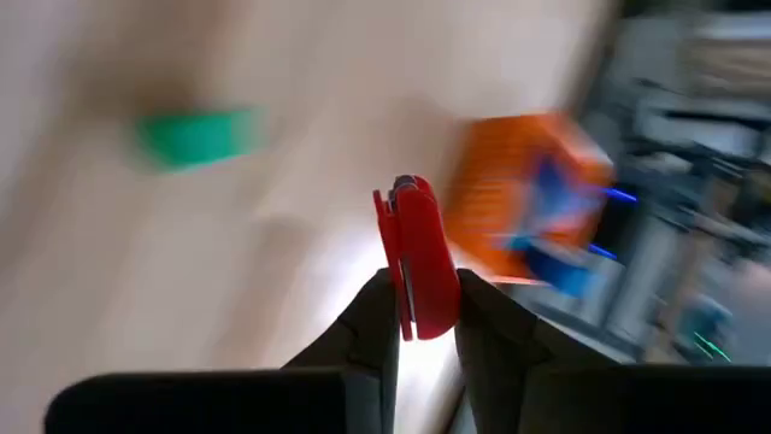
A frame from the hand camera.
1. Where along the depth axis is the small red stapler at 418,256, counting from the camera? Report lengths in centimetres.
9.0 cm.
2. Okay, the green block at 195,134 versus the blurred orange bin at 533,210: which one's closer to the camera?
The green block.
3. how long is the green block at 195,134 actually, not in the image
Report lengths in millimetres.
44 mm.
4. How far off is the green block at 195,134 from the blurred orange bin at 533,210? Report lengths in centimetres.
21.2 cm.
